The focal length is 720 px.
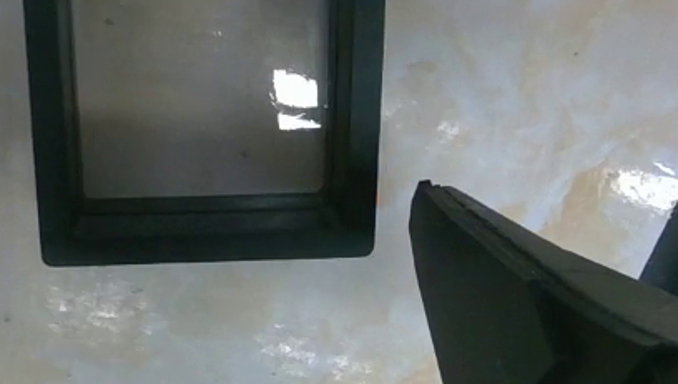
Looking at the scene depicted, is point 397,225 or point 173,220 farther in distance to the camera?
point 397,225

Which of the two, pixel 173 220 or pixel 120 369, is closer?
pixel 173 220

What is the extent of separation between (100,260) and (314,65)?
0.206 feet

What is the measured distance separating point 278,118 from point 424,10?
0.040 metres

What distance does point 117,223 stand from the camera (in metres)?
0.150

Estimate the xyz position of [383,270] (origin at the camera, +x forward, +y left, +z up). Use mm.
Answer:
(184, -10, -19)

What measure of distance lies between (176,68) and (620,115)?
105mm

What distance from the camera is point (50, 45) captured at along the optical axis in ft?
0.417

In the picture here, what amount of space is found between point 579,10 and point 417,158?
4.9cm

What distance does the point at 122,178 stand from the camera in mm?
160

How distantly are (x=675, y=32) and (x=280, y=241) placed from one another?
0.104 meters

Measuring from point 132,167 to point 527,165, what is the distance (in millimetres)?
94

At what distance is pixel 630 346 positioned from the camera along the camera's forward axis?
0.271 ft

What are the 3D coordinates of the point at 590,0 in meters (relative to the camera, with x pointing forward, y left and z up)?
(0.169, -0.056, 0.043)

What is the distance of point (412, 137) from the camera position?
17.2 centimetres

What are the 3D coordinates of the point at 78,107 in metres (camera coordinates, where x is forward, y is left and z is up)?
(0.151, 0.057, 0.018)

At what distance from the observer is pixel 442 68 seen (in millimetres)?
167

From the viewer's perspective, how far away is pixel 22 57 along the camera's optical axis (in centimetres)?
14.5

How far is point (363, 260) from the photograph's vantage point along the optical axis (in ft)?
0.595

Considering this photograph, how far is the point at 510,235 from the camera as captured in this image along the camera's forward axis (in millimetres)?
124
